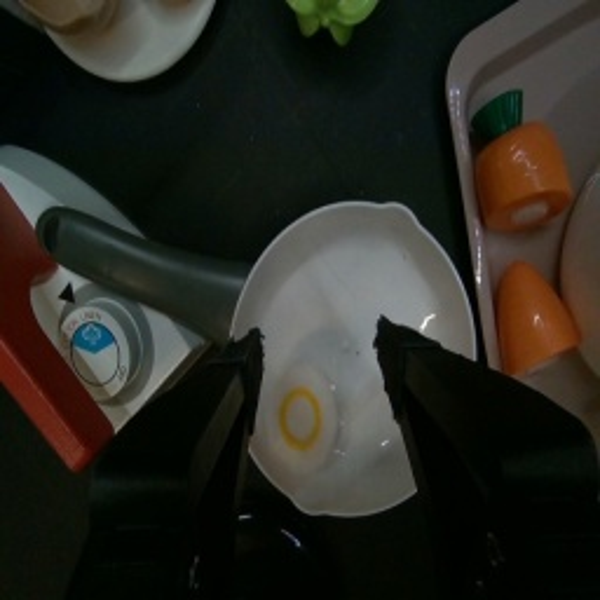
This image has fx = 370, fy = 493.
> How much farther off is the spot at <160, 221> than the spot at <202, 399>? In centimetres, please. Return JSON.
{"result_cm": 14.1}
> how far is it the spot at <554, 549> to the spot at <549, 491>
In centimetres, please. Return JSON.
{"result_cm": 0.8}
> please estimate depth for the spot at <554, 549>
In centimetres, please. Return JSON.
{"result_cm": 6.5}
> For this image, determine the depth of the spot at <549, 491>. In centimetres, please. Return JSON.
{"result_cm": 7.0}
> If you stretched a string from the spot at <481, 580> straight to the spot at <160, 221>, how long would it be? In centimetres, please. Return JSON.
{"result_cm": 21.8}
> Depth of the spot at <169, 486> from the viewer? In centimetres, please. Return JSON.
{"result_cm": 7.0}
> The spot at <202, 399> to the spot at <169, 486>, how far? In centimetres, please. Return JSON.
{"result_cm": 2.4}
